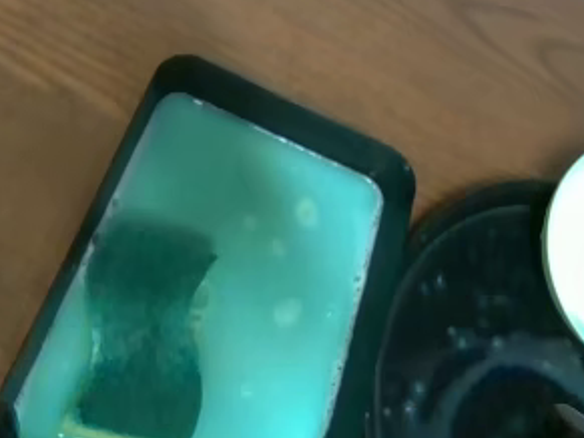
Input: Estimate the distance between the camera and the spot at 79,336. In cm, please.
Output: Roughly 36.1 centimeters.
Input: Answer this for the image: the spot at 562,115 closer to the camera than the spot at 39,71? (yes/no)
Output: no
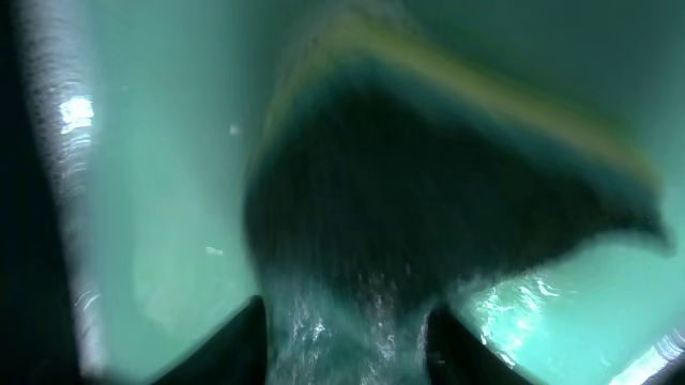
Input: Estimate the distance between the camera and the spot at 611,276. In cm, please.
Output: Roughly 8.6 centimeters.
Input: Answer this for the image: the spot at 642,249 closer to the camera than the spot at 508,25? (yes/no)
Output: no
